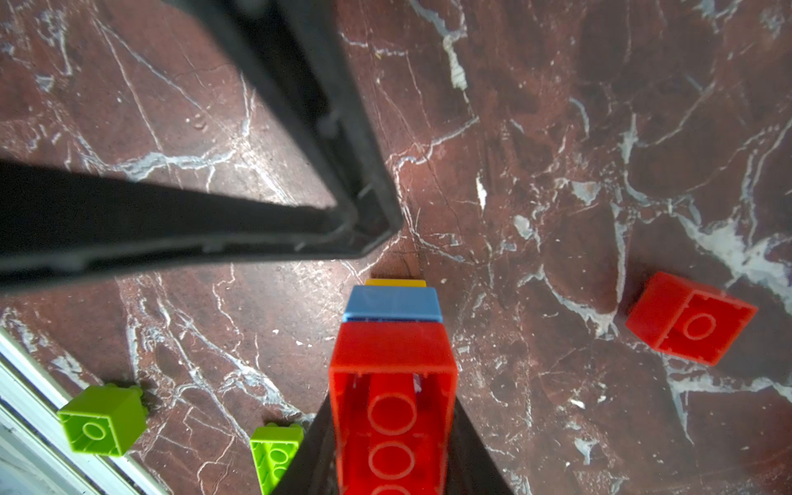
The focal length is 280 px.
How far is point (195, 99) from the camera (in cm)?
12.8
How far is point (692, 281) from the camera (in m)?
0.136
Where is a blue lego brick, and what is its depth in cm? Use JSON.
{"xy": [378, 303], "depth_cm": 9.2}
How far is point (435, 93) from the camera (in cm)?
12.4
